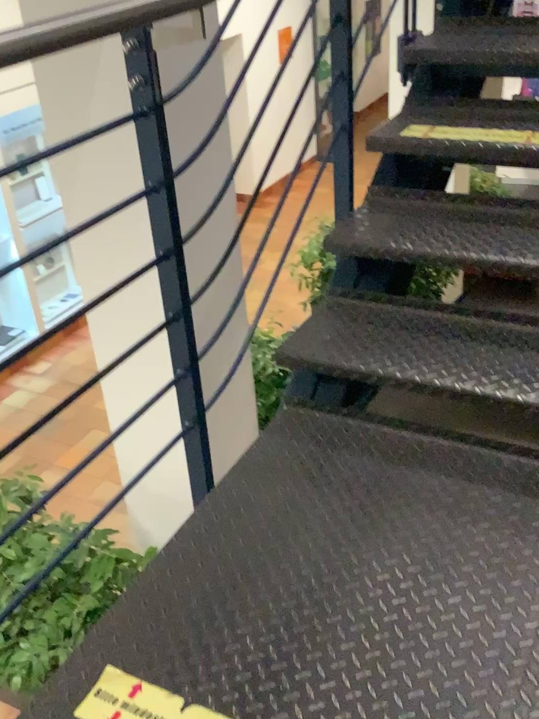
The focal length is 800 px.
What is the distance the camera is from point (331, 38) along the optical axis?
2.09m

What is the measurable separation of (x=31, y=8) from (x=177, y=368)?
1987 millimetres

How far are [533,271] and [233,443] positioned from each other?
2113 mm

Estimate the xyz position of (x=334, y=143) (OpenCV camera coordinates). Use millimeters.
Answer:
(179, -589, 2191)

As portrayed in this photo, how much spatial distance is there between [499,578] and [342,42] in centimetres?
140

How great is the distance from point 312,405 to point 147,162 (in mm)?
717

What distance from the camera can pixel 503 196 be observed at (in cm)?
210

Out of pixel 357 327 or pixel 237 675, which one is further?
pixel 357 327

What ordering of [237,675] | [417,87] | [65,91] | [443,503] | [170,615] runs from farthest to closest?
1. [65,91]
2. [417,87]
3. [443,503]
4. [170,615]
5. [237,675]

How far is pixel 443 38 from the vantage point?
237 cm

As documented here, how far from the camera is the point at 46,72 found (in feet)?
10.1

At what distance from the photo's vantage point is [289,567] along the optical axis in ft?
5.07

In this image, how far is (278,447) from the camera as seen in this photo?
1896 millimetres

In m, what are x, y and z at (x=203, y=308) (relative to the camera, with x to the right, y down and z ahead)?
(-0.27, -0.21, 3.27)

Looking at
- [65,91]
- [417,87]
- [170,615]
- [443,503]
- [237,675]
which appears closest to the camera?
[237,675]

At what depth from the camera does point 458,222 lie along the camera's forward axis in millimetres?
2114

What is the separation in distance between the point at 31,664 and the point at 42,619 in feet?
0.61

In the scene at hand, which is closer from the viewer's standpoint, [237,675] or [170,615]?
[237,675]

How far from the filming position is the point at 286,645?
138cm

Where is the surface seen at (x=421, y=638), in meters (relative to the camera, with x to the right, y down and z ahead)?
(0.26, 0.48, 1.37)

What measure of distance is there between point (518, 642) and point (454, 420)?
1.88 ft

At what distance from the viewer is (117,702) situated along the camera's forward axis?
130cm

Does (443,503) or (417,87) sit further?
(417,87)
